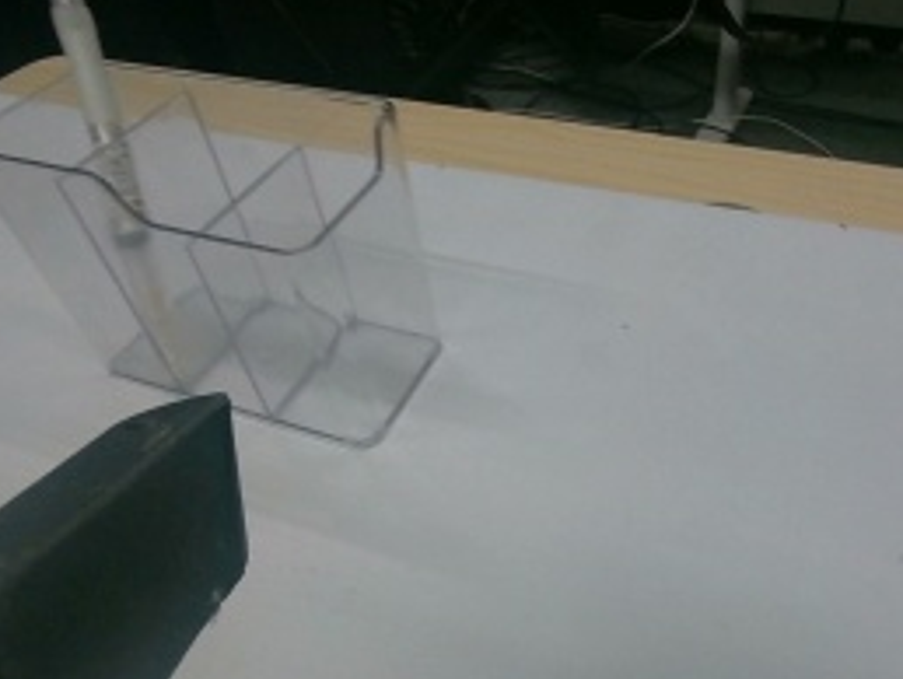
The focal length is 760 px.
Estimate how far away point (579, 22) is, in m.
1.577
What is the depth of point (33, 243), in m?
0.251
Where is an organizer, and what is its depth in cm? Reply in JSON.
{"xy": [222, 243], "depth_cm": 21.1}
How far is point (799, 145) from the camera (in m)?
1.586
